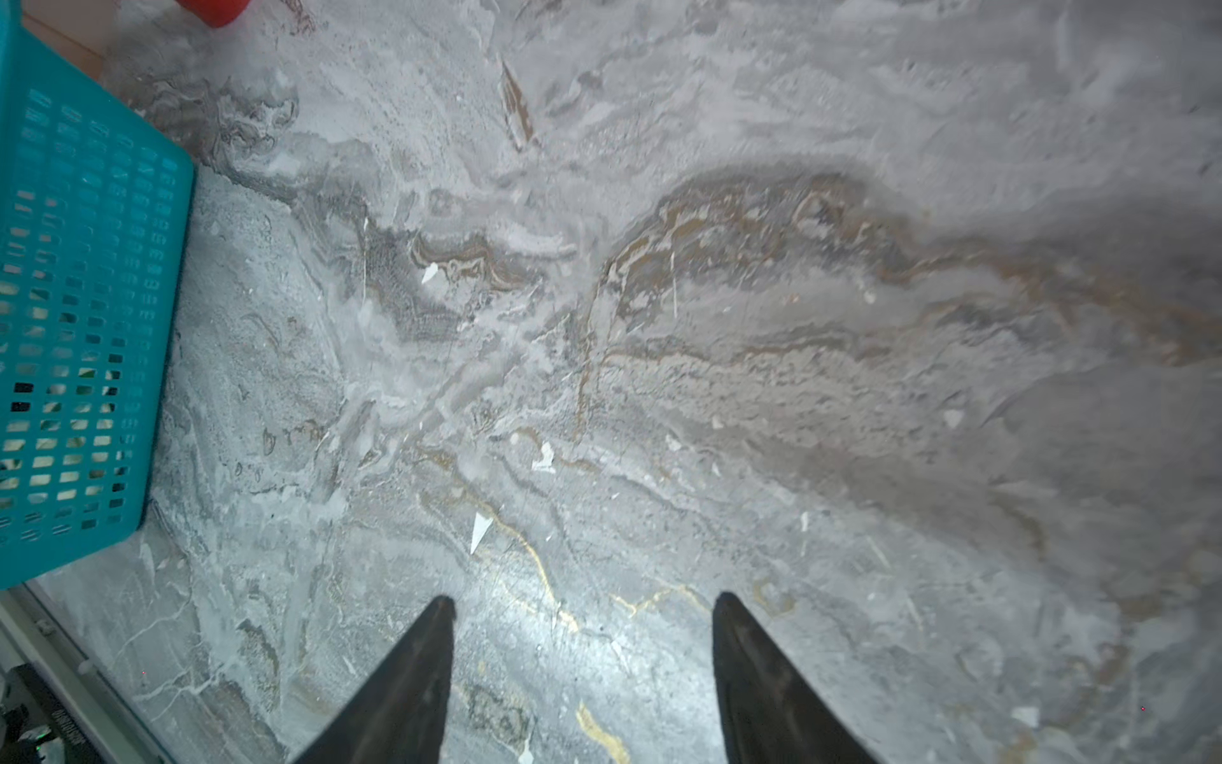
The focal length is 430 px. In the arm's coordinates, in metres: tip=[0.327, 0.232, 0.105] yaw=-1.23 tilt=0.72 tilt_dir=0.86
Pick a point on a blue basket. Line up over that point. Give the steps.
Blue basket: at (95, 179)
Spot straight below the gripper: (665, 534)
Offset right in the image ≈ -0.349 m
Offset up in the image ≈ 0.194 m
Image right, in the arm's axes = (cos(yaw), sin(yaw)) = (cos(-1.23), sin(-1.23)) = (0.334, -0.942)
Image up, in the arm's axes = (-sin(yaw), cos(yaw)) = (0.942, 0.334)
Move = offset right × image right + offset up × image up = -0.349 × (0.334, -0.942) + 0.194 × (0.942, 0.334) = (0.066, 0.394) m
New position = tip + move = (0.327, 0.232) + (0.066, 0.394) = (0.393, 0.626) m
Length of the move = √(0.066² + 0.394²) = 0.399 m
Lined up before moving (within 0.02 m)? 0.399 ≥ 0.02, so no
